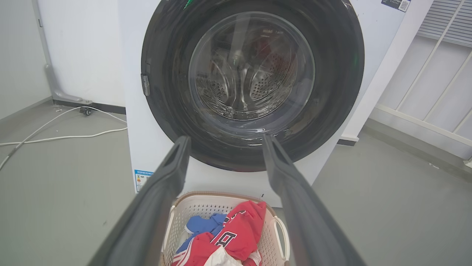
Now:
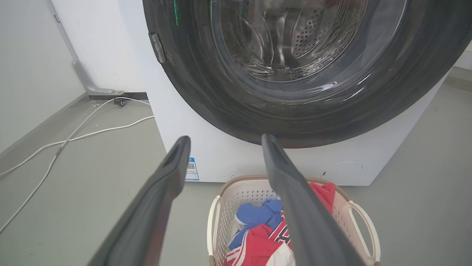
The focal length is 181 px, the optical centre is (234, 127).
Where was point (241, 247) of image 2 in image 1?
[186, 250]
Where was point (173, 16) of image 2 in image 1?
[161, 66]
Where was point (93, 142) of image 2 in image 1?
[51, 147]
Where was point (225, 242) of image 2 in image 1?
[173, 246]
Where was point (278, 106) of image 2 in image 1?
[230, 138]
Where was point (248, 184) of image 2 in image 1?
[200, 199]
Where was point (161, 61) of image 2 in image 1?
[146, 94]
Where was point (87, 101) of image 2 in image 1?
[49, 104]
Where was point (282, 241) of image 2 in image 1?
[220, 245]
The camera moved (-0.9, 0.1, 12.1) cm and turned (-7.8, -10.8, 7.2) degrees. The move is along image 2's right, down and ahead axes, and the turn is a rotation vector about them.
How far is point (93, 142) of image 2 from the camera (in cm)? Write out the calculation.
Match in image 1: (51, 147)
Lens distortion: too large to triangulate
Estimated depth ≈ 80.8 cm
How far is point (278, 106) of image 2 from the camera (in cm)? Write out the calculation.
Match in image 1: (230, 138)
Lens distortion: small
With the camera's turn undone = (230, 138) rotated by (7.8, 10.8, -7.2) degrees = (264, 112)
Disparity in x = 264 − 278 = -14 px
Pixels from centre = 264 − 234 = 30 px
Depth = (focal length × move right − pixels from centre × move ahead) / disparity = (181 × (-0.9) − 30 × 12.1) / (-14) = (-162.9 − 363) / (-14) = -525.9 / (-14) = 37.6 cm
